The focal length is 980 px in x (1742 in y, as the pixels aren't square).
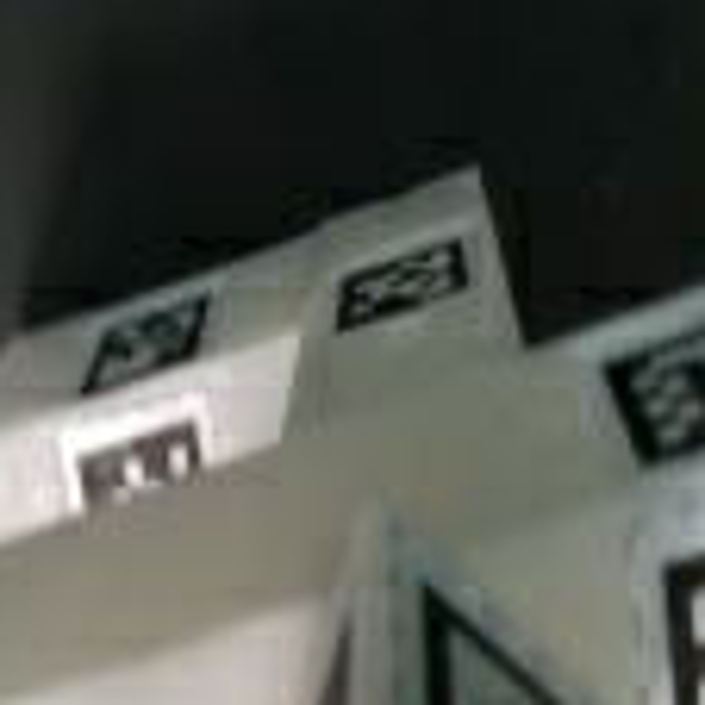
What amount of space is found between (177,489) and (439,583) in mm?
41

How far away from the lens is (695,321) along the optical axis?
0.109m

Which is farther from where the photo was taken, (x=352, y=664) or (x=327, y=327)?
(x=327, y=327)

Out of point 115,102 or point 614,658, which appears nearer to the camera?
point 614,658

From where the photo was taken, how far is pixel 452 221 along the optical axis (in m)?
0.165

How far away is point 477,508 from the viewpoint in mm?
94

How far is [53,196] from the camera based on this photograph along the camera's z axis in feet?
0.615

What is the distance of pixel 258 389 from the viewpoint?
0.161m

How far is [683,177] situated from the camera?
0.595 feet

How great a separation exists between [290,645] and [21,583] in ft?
0.114

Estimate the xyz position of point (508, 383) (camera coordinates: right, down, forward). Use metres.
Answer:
(0.018, 0.002, 0.111)

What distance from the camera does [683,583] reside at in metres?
0.089

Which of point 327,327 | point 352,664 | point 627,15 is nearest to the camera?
point 352,664

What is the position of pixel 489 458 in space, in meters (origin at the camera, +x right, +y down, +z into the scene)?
(0.014, 0.006, 0.100)

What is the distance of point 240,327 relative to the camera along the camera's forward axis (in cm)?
16.6

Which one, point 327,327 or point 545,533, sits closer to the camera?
point 545,533

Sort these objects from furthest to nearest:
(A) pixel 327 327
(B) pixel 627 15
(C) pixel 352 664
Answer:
(B) pixel 627 15
(A) pixel 327 327
(C) pixel 352 664

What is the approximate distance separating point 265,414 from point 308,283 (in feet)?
0.055

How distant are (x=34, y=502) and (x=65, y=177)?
0.129 ft

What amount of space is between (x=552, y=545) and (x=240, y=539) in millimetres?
33

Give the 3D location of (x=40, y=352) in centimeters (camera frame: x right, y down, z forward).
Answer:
(-5.7, 0.0, 18.3)

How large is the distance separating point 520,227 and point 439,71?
2.3 cm

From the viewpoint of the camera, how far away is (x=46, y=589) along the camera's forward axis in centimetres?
10.5
